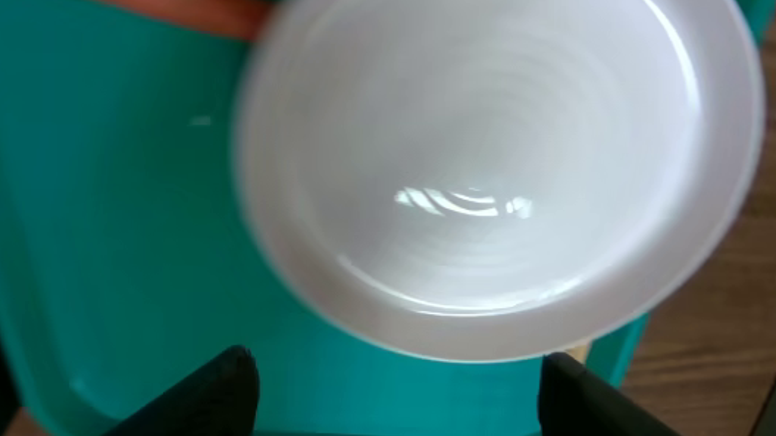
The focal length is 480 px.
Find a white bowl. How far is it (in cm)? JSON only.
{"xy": [501, 121], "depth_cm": 19.0}
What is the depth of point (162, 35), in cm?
17.6
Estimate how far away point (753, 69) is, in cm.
16.9
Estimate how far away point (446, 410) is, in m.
0.270
